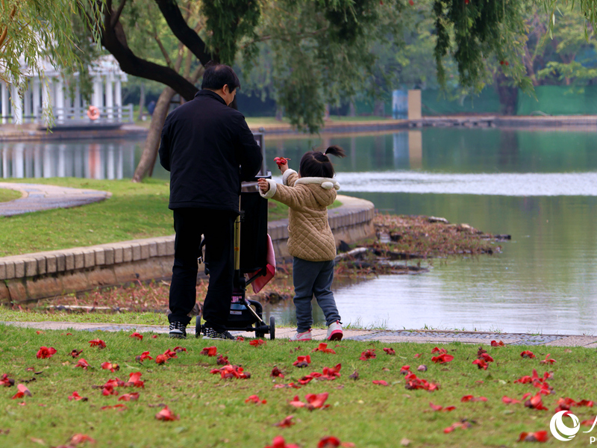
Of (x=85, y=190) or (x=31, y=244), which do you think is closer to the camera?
(x=31, y=244)

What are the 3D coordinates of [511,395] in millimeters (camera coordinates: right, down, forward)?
(1046, 841, 7835)

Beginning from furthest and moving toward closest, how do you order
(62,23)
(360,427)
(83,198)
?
(83,198), (62,23), (360,427)

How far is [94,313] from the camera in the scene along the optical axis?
16378mm

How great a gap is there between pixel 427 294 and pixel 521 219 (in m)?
13.3

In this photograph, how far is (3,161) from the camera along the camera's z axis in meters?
61.6

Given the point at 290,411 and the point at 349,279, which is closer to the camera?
the point at 290,411

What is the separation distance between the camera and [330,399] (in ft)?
25.2

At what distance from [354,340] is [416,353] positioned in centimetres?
143

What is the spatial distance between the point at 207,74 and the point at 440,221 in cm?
2064

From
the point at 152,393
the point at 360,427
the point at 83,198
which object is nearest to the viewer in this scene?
the point at 360,427

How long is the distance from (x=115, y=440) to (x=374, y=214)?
2576cm

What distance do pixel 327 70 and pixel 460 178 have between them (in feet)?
64.3

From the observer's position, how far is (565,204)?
37.1 m

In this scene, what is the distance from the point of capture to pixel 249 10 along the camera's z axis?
2382 centimetres

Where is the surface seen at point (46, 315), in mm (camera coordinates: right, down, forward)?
(-2310, 839, 14668)

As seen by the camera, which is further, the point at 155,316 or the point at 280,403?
the point at 155,316

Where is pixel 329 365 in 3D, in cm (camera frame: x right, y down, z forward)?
(18, 82, 929)

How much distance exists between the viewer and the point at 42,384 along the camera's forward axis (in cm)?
835

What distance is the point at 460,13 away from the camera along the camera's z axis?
78.8 ft

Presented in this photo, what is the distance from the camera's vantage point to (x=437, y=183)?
46.6 metres

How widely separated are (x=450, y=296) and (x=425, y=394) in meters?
12.1

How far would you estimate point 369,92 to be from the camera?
2965cm
